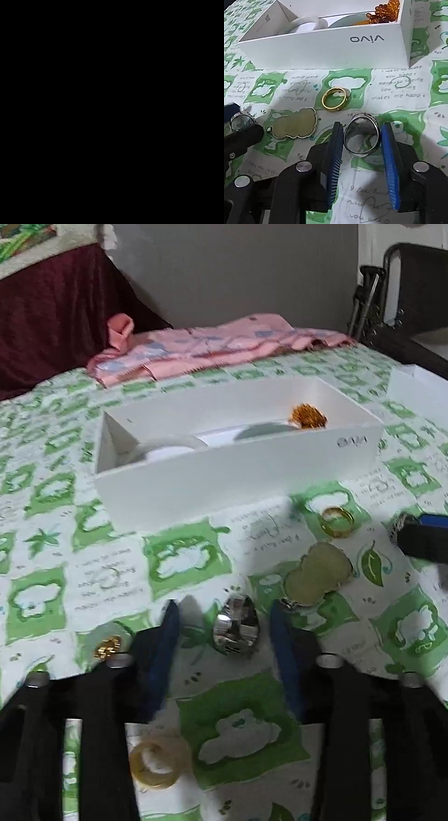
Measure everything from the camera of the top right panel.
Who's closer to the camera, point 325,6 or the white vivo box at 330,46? Looking at point 325,6 and the white vivo box at 330,46, what sits nearer the lens is the white vivo box at 330,46.
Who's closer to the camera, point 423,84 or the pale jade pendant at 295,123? Looking at point 423,84 and the pale jade pendant at 295,123, what sits nearer the lens is point 423,84.
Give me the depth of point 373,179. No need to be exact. The estimated depth of point 373,179 from the camera is 12 cm.
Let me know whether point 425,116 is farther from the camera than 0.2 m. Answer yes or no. no
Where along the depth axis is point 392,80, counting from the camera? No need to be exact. Seen from the camera, point 392,80 lies at a depth of 15 cm.
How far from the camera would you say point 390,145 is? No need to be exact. Point 390,145 appears at a camera distance of 10 cm.
